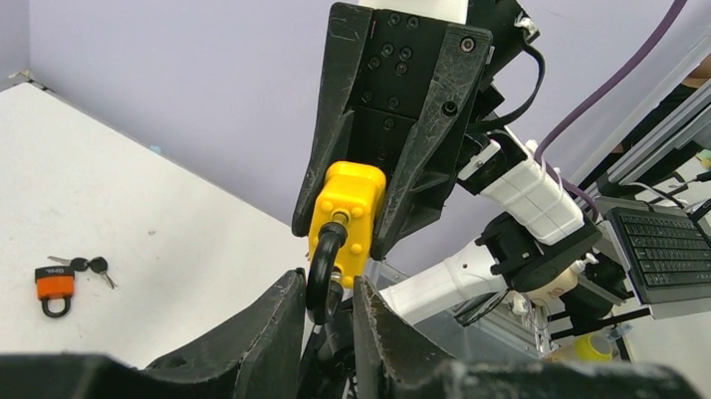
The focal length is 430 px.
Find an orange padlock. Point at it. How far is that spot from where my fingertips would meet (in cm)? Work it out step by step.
Where the fingertips would meet: pixel (327, 281), depth ≈ 14.9 cm
Orange padlock: pixel (53, 277), depth ≈ 57.9 cm
Forward = object depth - fingertip depth = 57.9 - 14.9 = 43.0 cm
Right of the fingertips ≈ -38.7 cm
Down from the fingertips ≈ 4.4 cm
Distance = √(forward² + right² + down²) = √(43.0² + (-38.7)² + 4.4²) = 58.0 cm
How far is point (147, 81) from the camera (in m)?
0.817
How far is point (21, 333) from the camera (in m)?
0.536
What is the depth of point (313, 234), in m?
0.170
